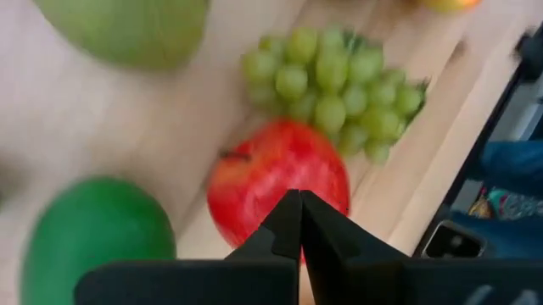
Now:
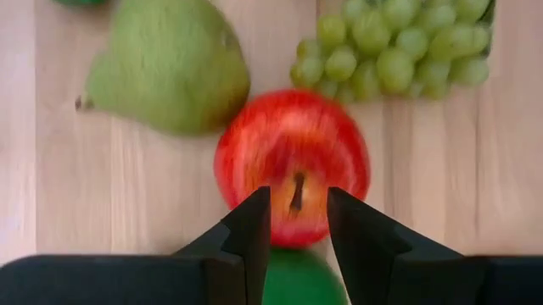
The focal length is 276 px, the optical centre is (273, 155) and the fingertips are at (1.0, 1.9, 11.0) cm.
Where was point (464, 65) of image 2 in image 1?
[377, 145]
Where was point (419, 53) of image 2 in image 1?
[354, 114]
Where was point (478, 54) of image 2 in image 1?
[390, 141]
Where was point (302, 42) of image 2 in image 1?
[269, 37]
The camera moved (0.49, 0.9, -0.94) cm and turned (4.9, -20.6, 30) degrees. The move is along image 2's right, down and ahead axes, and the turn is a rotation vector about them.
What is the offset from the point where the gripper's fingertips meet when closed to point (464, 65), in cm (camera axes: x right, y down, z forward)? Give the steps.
In image 1: (377, 145)
Lens distortion: small, but the shift is too small to rely on once the turn is undone
Depth by eye ≈ 15.4 cm
Right of the camera ≈ 10.8 cm
Down from the camera ≈ -5.1 cm
Offset = (right, down, depth) − fingertips = (10.8, -5.1, 15.4) − (1.0, 1.9, 11.0) = (9.8, -7.0, 4.4) cm
Between the fingers? no
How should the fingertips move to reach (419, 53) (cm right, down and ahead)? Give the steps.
In image 1: (354, 114)
Lens distortion: small
Without the rotation = (354, 114) rotated by (-4.9, 20.6, -30) degrees = (439, 64)
Parallax in x = 439 − 419 = 20 px
Pixels from centre = 439 − 273 = 166 px
Depth = (focal length × move right − pixels from centre × move ahead) ÷ parallax = (276 × 0.49 − 166 × (-0.94)) ÷ 20 = (135.24 − (-156.04)) ÷ 20 = 291.28 ÷ 20 = 14.6 cm
Right of the camera = (x − centre x) × depth ÷ focal length = (419 − 273) × 14.6 ÷ 276 = 7.7 cm
Down from the camera = (y − centre y) × depth ÷ focal length = (53 − 155) × 14.6 ÷ 276 = -5.4 cm
Offset = (right, down, depth) − fingertips = (7.7, -5.4, 14.6) − (1.0, 1.9, 11.0) = (6.7, -7.3, 3.6) cm
Between the fingers? no
